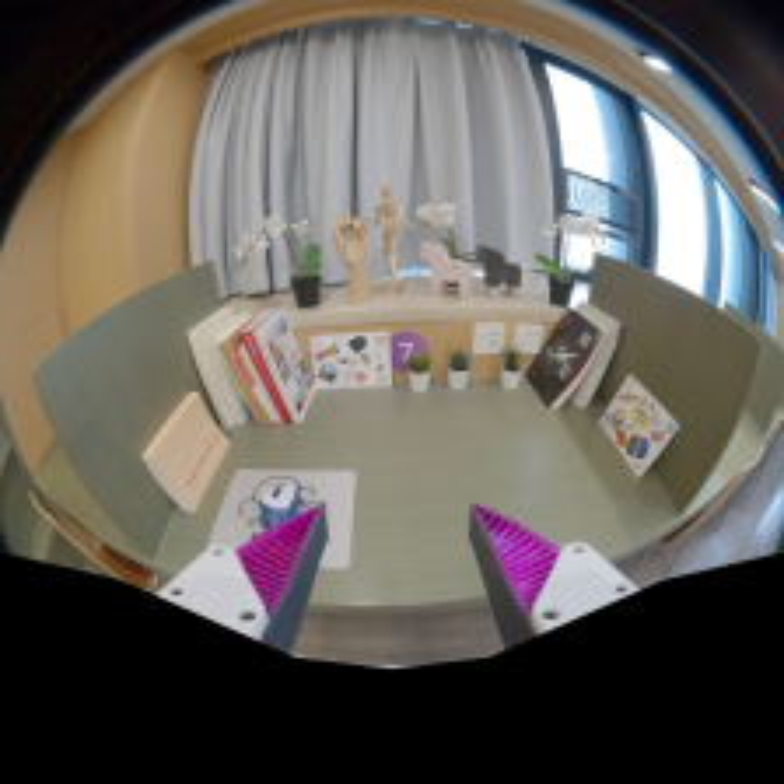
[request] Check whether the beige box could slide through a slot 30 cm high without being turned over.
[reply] yes
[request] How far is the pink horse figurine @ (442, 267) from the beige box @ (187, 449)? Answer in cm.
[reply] 75.3
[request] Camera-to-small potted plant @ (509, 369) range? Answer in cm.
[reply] 78.0
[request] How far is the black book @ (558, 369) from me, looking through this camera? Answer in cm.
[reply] 71.0
